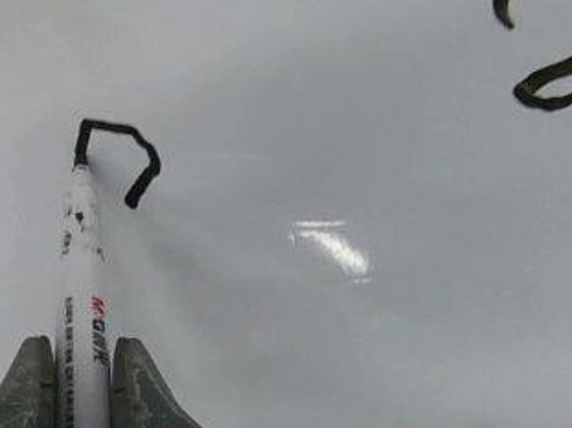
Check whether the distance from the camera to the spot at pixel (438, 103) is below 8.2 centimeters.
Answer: no
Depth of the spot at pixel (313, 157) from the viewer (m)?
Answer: 0.160 meters
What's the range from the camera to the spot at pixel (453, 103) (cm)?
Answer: 14.7 centimeters
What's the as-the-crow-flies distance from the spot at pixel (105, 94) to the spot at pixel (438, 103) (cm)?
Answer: 6.8 centimeters
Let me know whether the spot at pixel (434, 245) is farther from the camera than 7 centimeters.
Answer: yes
